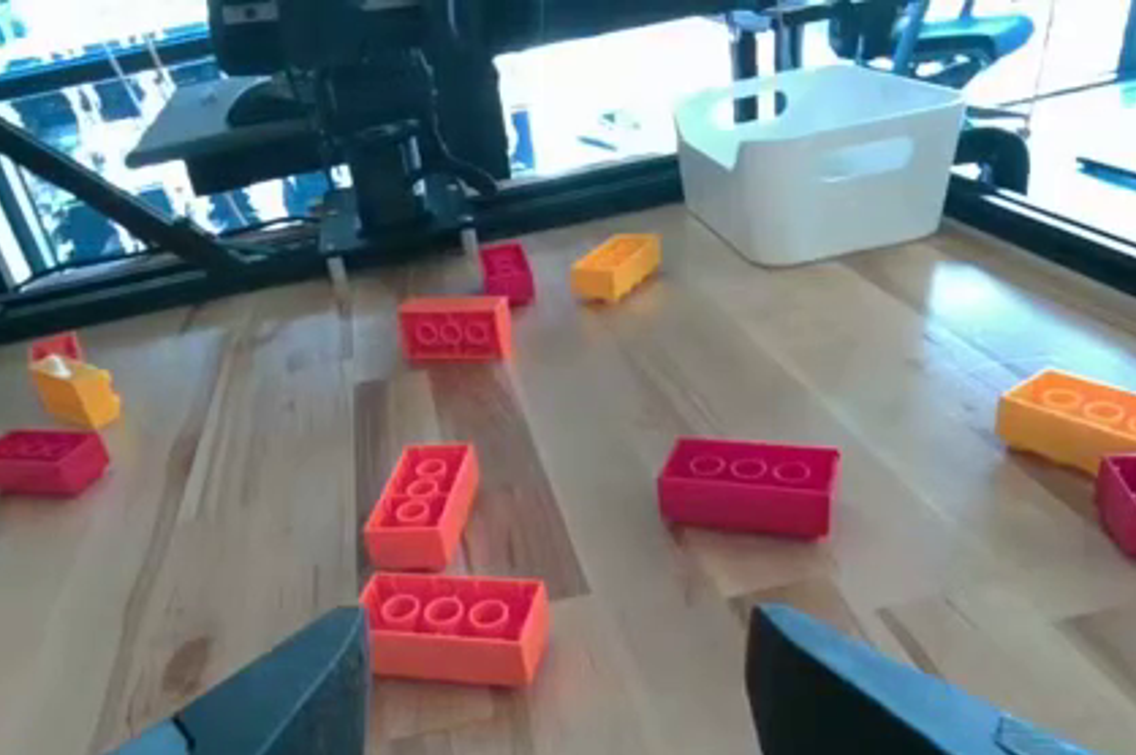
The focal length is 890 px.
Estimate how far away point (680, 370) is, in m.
0.469
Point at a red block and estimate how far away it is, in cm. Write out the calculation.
Position in the image: (748, 487)
Opposite edges: (658, 481), (832, 493)
Apparent span = √((832 - 658)² + (493 - 481)²) = 174 px
Physical span ≈ 6.3 cm
Distance from the camera = focal length · physical span / apparent span = 890 · 6.3 / 174 = 32.2 cm
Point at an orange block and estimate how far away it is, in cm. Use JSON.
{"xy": [1074, 419], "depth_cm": 33.3}
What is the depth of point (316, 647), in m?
0.092
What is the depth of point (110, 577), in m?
0.394
